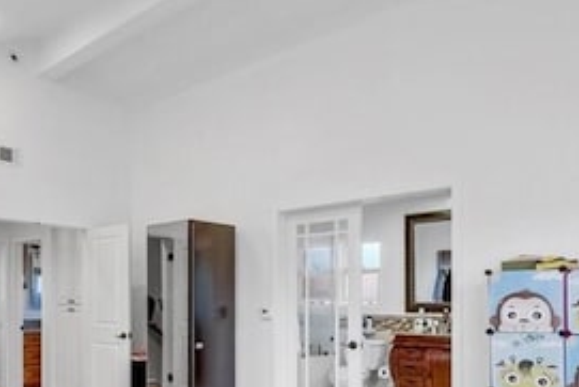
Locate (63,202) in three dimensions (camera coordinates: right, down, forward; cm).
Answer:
(-239, 6, 560)

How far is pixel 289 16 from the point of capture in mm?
4916

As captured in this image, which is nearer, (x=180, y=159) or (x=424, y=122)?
(x=424, y=122)

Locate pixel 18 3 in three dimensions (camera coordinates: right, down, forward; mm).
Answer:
(-2081, -1460, 4201)

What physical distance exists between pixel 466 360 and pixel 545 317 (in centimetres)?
69

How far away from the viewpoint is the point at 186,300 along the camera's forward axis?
16.0ft

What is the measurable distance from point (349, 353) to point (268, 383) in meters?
0.80

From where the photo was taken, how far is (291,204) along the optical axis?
17.0 ft

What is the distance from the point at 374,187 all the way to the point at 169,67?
238 centimetres

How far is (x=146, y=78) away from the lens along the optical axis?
5891 millimetres

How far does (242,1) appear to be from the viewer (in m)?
4.61

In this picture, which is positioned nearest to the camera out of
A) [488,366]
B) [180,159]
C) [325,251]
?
[488,366]

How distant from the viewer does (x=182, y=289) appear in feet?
16.3

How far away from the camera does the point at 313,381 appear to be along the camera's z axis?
5.03 metres

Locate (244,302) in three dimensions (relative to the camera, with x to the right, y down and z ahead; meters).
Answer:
(-0.44, 1.05, 5.33)

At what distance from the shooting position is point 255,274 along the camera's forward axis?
5.29 meters

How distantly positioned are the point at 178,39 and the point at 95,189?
1.88 meters

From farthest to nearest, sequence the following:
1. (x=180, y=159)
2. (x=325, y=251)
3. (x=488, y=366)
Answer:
(x=180, y=159) > (x=325, y=251) > (x=488, y=366)

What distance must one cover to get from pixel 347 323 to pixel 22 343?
439cm

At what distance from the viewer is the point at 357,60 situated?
5027 mm

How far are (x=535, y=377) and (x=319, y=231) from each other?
2087 mm

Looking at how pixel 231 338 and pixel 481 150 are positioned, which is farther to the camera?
pixel 231 338

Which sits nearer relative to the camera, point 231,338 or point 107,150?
point 231,338
